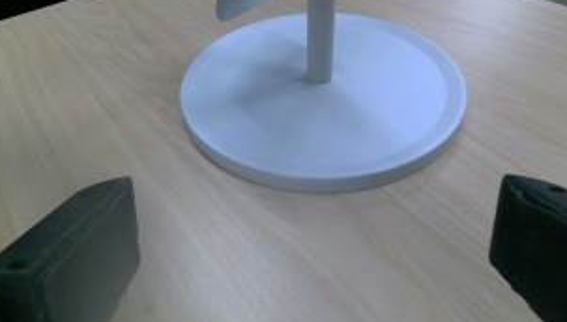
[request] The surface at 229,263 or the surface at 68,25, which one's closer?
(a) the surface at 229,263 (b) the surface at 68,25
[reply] a
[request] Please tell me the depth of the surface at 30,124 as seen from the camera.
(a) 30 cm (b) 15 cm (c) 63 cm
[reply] a
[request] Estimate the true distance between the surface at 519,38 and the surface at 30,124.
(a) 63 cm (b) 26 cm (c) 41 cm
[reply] c
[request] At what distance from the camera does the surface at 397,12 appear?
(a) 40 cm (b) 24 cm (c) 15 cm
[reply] a
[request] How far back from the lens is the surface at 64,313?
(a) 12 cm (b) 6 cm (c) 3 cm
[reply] b
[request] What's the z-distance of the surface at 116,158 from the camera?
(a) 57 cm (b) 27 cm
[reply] b
